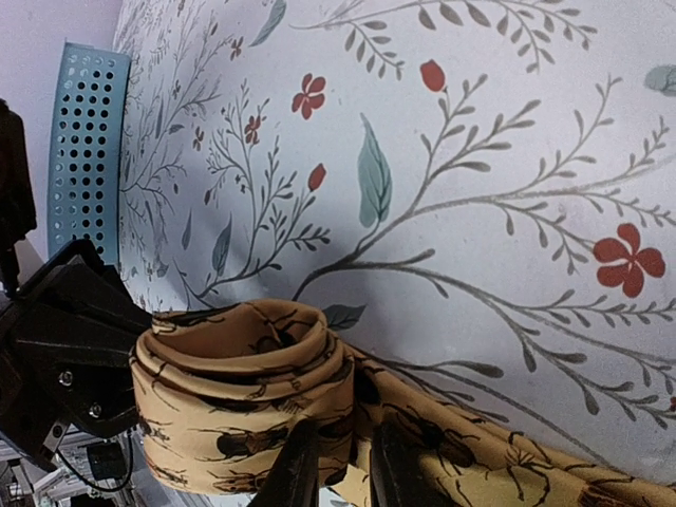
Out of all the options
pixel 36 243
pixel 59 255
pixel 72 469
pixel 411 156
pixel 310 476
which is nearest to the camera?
pixel 310 476

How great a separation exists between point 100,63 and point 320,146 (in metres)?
0.358

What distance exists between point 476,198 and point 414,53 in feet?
0.140

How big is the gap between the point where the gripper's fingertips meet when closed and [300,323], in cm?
3.5

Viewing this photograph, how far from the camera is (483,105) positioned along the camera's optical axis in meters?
0.074

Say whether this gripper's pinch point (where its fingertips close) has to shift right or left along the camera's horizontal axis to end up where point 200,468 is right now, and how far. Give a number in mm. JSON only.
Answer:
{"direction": "left", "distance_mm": 39}

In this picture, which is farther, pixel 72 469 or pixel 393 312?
pixel 72 469

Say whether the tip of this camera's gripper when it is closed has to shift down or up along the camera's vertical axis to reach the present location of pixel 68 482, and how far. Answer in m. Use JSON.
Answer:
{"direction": "down", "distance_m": 0.757}

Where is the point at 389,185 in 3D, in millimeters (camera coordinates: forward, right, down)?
(94, 13, -17)

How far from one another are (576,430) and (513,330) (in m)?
0.028

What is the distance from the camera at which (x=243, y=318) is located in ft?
0.327

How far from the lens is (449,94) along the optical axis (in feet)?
0.260

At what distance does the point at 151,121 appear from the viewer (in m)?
0.247

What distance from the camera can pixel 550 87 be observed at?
2.43 inches

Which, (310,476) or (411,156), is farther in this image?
(411,156)

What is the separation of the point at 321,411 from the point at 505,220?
6.4 cm

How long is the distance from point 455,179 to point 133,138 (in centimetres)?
31.9

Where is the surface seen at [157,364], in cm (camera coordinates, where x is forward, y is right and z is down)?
(7.9, -4.5, 2.8)

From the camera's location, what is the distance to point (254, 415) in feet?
0.258

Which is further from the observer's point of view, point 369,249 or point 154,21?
point 154,21

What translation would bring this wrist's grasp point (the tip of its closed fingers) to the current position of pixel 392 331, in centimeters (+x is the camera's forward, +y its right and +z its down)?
(0.3, 1.3, -3.0)

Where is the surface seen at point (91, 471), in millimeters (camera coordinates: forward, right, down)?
(565, -554, 491)

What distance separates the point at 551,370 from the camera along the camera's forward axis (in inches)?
2.59

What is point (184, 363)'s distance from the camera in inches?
3.10

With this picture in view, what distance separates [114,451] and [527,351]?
0.882m

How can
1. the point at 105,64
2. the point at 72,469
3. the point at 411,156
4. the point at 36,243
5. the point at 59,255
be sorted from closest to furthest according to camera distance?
the point at 411,156, the point at 59,255, the point at 105,64, the point at 72,469, the point at 36,243

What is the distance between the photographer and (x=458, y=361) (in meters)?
0.082
